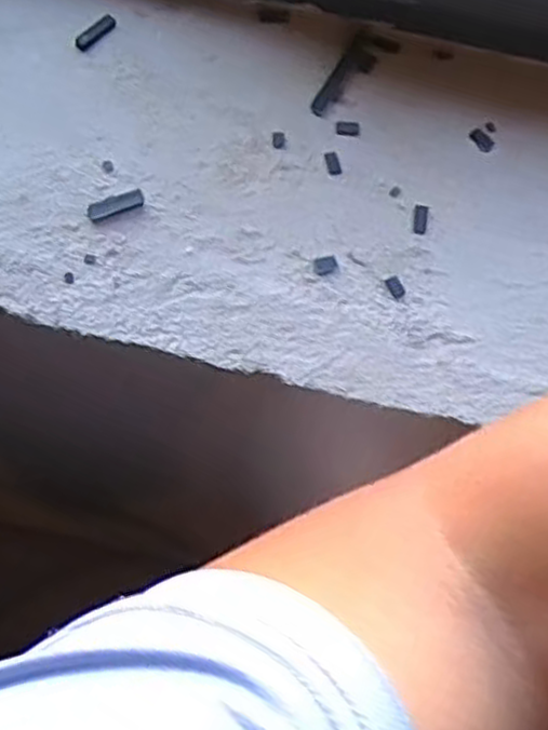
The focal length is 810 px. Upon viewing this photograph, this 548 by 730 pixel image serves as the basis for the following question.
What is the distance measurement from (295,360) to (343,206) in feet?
0.31

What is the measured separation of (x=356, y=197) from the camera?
0.46 meters

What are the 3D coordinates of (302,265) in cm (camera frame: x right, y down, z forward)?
(1.5, -5.5, 44.1)

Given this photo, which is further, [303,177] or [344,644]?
[303,177]

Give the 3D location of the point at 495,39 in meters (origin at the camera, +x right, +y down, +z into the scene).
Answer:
(0.134, -0.198, 0.487)

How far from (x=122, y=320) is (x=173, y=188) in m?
0.08

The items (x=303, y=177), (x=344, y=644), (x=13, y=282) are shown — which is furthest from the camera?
(x=303, y=177)

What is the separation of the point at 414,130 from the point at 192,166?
0.436 ft

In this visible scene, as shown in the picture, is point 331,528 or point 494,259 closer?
point 331,528

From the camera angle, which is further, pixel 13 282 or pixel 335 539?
pixel 13 282

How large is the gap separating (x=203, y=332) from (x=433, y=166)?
16.8 cm

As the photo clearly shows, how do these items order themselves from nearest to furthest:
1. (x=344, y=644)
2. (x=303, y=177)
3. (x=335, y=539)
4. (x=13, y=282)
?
(x=344, y=644) → (x=335, y=539) → (x=13, y=282) → (x=303, y=177)

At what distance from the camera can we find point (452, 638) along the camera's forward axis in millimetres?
205

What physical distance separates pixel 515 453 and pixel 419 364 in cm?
21.2

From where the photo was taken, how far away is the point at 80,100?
435 mm

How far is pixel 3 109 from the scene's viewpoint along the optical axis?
1.408 ft

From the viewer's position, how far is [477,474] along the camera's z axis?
22.6 centimetres

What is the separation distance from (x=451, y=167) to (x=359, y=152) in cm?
5.3

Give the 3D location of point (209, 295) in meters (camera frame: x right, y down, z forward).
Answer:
(-0.034, -0.037, 0.424)

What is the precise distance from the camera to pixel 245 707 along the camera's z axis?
0.17m

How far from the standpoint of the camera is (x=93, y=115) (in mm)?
435

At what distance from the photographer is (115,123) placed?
1.430 feet

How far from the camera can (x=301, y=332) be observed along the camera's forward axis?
428 millimetres
